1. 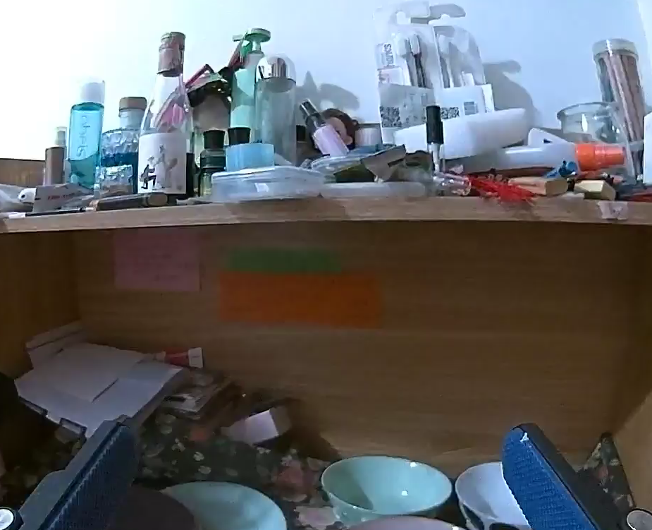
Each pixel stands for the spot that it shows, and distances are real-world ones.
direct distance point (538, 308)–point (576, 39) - 0.343 m
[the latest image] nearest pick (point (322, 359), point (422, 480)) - Point (422, 480)
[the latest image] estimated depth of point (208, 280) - 0.558 m
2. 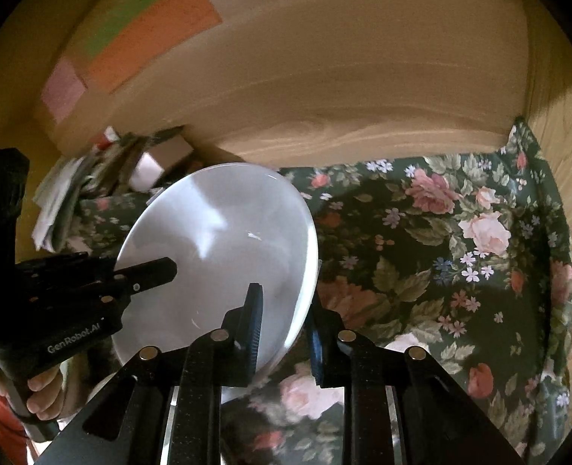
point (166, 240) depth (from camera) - 0.163 m
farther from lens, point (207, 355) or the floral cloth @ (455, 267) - The floral cloth @ (455, 267)
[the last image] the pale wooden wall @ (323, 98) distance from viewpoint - 0.209 m
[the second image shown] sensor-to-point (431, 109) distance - 0.183 m
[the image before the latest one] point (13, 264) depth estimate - 0.474 m
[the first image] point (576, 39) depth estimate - 0.424 m
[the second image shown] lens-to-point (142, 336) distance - 0.126 m
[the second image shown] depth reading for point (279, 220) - 0.141 m
